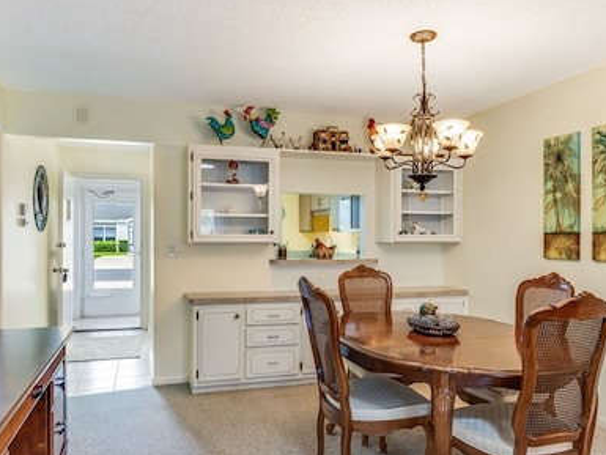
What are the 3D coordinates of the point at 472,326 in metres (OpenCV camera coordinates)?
(1.02, 0.60, 2.87)

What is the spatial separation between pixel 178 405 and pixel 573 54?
3721 mm

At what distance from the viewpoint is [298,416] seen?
3.45 meters

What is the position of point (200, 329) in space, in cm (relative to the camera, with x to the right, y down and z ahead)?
(-85, 85, 394)

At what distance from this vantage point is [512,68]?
11.0 feet

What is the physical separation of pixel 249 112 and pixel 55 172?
280 cm

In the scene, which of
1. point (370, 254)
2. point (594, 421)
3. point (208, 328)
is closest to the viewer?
point (594, 421)

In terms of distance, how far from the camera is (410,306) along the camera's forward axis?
175 inches

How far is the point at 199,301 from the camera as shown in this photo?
3.91 m

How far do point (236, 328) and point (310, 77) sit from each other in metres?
2.11

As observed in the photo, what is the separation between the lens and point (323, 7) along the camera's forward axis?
2.45 m

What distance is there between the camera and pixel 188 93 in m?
3.95

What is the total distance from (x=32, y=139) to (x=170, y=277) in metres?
1.82

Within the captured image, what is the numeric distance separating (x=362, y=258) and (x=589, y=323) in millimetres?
2902

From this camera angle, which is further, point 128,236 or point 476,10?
point 128,236

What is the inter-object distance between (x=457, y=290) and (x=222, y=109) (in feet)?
9.16

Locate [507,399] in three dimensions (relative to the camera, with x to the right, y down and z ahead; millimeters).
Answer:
(1286, 1080, 3000)

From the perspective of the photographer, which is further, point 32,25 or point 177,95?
point 177,95

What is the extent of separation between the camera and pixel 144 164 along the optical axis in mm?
6308

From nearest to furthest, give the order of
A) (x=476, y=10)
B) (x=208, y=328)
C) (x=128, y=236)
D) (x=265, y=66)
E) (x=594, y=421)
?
(x=594, y=421) < (x=476, y=10) < (x=265, y=66) < (x=208, y=328) < (x=128, y=236)

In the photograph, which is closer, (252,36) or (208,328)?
(252,36)

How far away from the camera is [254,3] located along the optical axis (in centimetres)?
243

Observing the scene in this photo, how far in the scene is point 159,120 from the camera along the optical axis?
13.8ft
